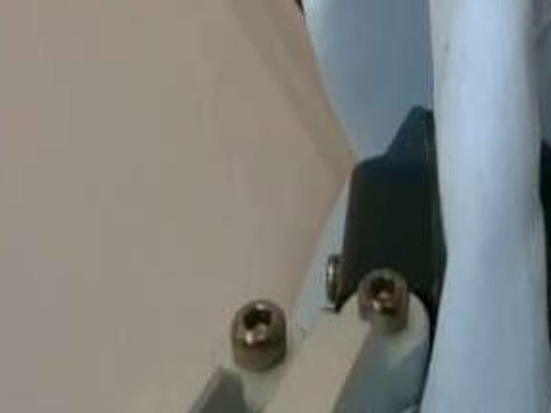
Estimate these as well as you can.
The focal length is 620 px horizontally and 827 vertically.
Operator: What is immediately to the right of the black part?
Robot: A long, pale, rounded form is immediately to the right of the black part.
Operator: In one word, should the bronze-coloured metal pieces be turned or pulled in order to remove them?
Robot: Turned
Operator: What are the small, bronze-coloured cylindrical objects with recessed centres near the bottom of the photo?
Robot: Socket-head screws
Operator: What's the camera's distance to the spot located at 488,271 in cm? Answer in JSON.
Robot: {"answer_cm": 9.0}
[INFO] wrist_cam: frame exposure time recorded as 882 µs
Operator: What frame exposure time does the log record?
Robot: 882 µs
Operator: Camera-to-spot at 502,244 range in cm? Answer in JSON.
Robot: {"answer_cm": 9.1}
